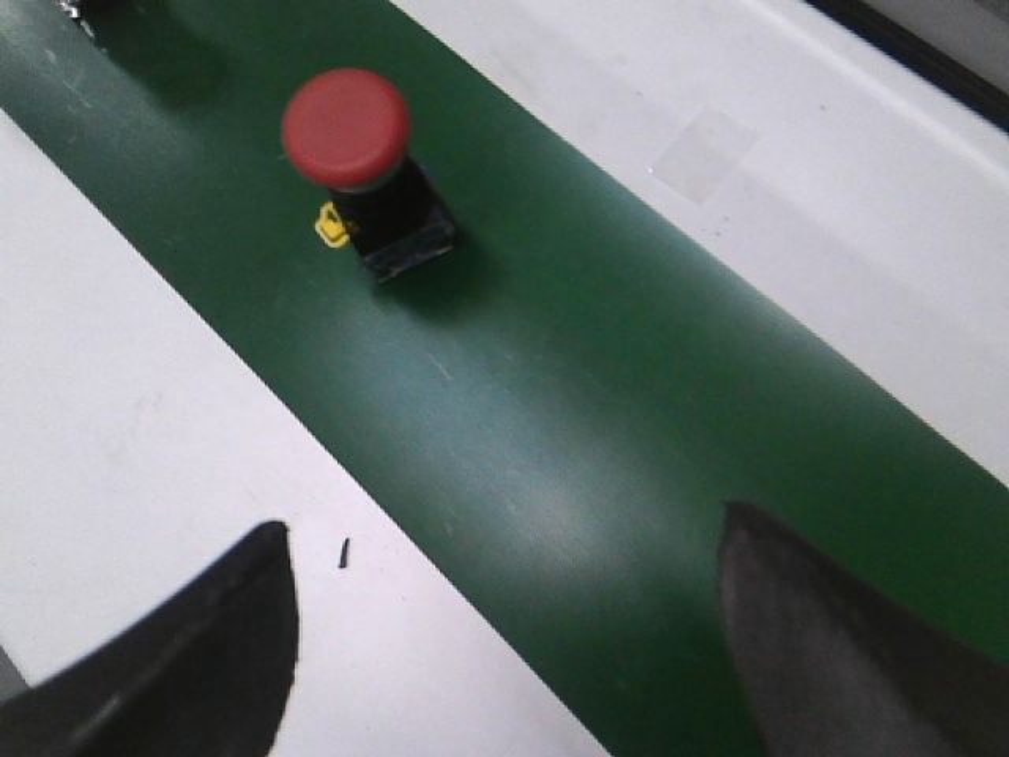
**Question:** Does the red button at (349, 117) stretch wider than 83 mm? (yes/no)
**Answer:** no

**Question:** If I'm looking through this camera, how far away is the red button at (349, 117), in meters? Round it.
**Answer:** 0.21

